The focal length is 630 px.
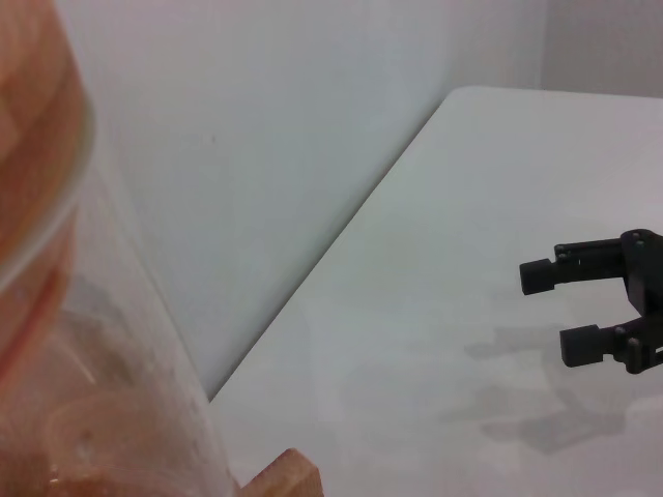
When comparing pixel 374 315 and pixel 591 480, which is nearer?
pixel 591 480

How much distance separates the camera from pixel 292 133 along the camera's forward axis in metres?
0.48

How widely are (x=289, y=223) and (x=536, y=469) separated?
252mm

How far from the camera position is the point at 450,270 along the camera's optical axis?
20.19 inches

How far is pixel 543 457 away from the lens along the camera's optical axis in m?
0.37

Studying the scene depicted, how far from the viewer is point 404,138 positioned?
67.5cm

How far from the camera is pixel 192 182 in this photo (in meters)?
0.39

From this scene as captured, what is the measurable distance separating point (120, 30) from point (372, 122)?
0.31 m

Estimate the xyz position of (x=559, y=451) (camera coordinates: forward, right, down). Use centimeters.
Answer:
(37.5, 13.8, 11.8)

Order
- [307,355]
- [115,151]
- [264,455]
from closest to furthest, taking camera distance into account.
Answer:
[115,151], [264,455], [307,355]

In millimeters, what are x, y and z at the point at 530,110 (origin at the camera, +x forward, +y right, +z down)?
(710, 230, -158)

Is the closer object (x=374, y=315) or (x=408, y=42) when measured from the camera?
(x=374, y=315)

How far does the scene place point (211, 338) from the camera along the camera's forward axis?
44.4 cm

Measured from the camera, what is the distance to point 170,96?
1.189 feet

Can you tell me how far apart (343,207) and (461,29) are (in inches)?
12.28

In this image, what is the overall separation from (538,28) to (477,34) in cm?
30.2

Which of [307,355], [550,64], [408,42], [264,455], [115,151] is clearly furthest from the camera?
[550,64]

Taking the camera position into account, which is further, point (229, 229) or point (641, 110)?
point (641, 110)

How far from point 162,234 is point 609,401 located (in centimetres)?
29.5

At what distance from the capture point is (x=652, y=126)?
651 millimetres

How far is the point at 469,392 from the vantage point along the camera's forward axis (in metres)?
0.42

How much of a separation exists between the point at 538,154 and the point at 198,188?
14.97 inches

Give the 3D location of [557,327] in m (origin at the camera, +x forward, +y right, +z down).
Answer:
(0.451, 0.166, 0.054)
